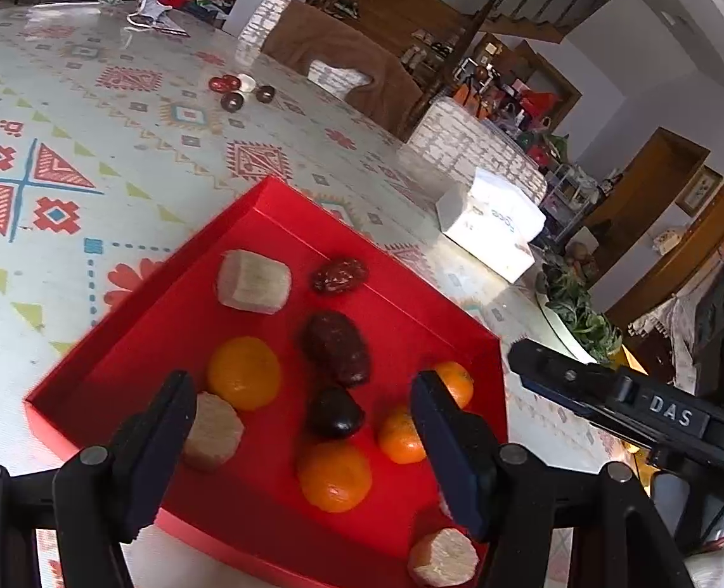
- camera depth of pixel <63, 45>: 288 millimetres
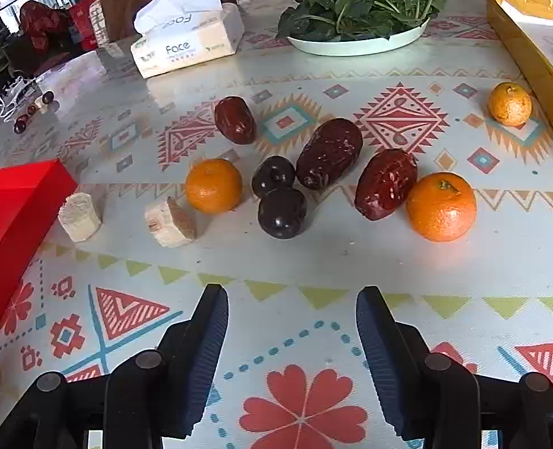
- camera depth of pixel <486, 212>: 171 millimetres
